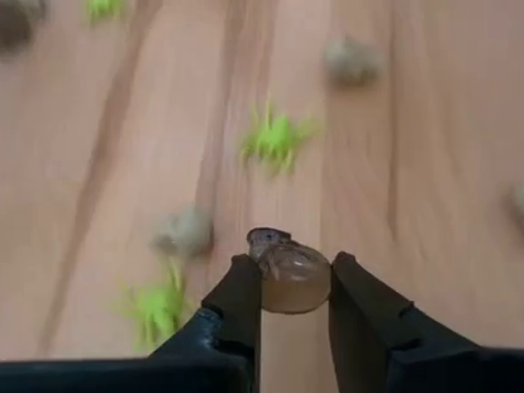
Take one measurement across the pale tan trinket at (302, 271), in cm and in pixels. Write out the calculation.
True size ≈ 1.6 cm
Edge pixels: (261, 271), (329, 271)
Apparent size = 329 - 261 = 68 px
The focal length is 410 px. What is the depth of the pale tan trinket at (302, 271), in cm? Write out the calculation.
Distance = focal length · true size / apparent size = 410 · 1.6 / 68 = 9.6 cm
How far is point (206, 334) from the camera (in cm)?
6.5
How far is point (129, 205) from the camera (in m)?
0.157
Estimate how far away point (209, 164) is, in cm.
15.9
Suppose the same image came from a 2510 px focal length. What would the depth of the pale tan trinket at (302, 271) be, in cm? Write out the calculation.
Distance = focal length · true size / apparent size = 2510 · 1.6 / 68 = 59.1 cm
